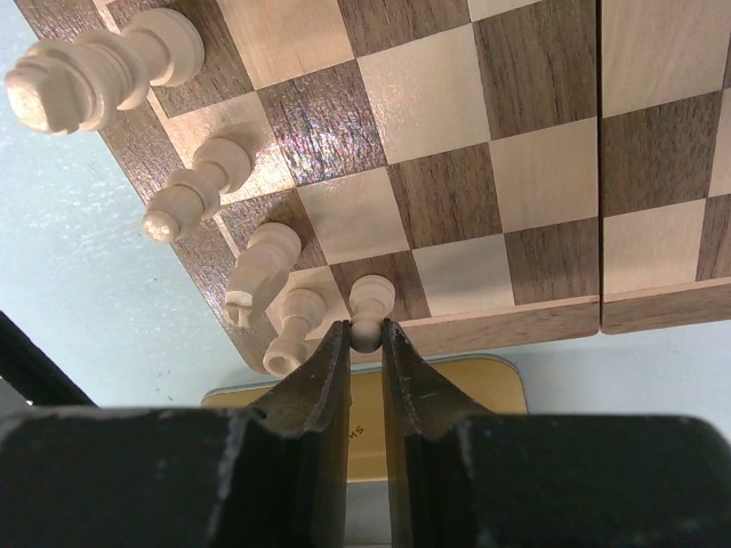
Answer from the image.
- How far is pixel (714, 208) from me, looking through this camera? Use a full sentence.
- In camera coordinates, pixel (714, 208) has a depth of 128 mm.
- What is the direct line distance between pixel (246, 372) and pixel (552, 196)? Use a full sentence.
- Going straight from pixel (246, 372) to pixel (552, 196) covers 177 mm.
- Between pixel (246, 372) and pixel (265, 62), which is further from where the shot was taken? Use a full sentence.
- Depth comparison of pixel (265, 62) and pixel (246, 372): the farther is pixel (246, 372).
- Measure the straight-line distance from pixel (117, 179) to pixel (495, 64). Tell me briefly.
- Straight-line distance, pixel (117, 179) to pixel (495, 64): 147 mm.
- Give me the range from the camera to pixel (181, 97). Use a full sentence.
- From the lens, pixel (181, 97) is about 127 mm away.
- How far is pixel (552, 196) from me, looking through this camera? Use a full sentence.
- Pixel (552, 196) is at a depth of 131 mm.
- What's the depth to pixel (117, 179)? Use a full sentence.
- The depth of pixel (117, 179) is 176 mm.
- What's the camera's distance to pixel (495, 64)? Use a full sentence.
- From the lens, pixel (495, 64) is about 112 mm away.
